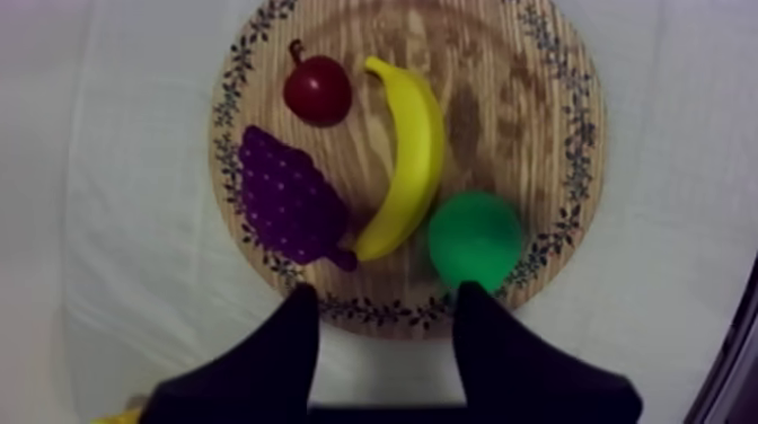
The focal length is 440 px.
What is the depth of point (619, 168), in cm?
30.6
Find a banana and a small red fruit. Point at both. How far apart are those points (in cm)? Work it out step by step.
Banana: at (414, 106), depth ~ 29.9 cm
Small red fruit: at (317, 86), depth ~ 30.0 cm
Offset across the image ~ 7.0 cm
Depth offset = 30.0 - 29.9 = 0.1 cm
Straight-line distance = sqrt(offset across the image**2 + depth offset**2) = sqrt(7.0**2 + 0.1**2) = 7.0 cm
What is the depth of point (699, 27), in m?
0.27
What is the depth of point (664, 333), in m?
0.32
